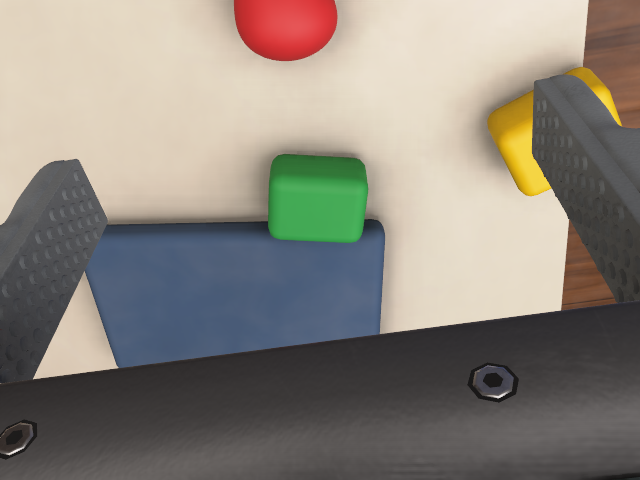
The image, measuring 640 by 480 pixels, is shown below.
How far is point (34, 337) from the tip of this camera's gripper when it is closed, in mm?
74

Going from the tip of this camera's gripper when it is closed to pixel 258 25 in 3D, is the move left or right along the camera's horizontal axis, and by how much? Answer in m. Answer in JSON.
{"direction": "left", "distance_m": 0.024}

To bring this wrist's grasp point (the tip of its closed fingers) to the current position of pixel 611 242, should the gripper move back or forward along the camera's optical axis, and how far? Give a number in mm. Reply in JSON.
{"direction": "back", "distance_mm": 45}

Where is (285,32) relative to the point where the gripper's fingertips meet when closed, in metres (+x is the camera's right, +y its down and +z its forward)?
(-0.012, -0.074, 0.125)

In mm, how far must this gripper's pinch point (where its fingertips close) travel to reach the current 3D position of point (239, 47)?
200

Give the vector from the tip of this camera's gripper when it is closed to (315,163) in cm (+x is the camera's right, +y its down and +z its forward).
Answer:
(0.1, -2.4, 20.5)

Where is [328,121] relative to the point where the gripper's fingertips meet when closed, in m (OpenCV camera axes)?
(0.009, -0.049, 0.205)

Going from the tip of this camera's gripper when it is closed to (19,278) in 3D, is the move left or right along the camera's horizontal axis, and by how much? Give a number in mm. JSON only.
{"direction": "left", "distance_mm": 55}

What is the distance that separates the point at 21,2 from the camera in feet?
1.029

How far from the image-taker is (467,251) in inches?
16.41

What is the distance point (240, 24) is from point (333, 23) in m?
0.044

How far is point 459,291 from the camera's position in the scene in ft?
1.442

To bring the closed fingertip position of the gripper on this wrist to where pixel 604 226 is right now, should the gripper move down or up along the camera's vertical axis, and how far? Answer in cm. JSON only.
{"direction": "down", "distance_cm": 1.9}

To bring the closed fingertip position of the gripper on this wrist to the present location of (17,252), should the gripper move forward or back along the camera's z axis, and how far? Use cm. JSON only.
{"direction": "back", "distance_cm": 3.0}

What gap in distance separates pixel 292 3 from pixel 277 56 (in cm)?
2.6

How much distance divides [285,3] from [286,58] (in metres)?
0.026

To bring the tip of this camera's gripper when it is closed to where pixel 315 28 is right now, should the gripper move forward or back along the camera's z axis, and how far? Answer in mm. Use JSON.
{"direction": "forward", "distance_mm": 127}

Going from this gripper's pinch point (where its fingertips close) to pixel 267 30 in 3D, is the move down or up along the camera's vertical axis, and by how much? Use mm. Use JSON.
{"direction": "up", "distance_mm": 75}

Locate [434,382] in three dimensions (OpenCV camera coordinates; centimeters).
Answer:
(1.1, 1.4, 6.1)

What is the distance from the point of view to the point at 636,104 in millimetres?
1194
